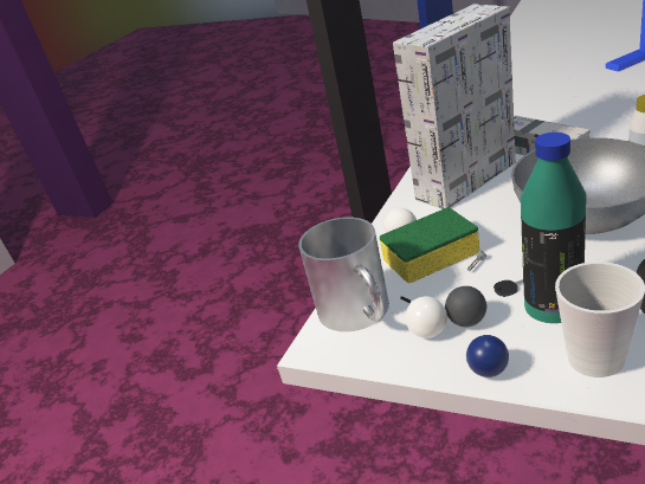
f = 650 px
viewer distance to the mug at column 344, row 273 - 663 mm
distance between pixel column 406, row 214 and the key at column 507, row 288 - 167 mm
the key at column 507, row 288 z distance from camera - 703 mm
deeper object, the ball at column 426, row 317 vs pixel column 406, row 214 - pixel column 406, row 214
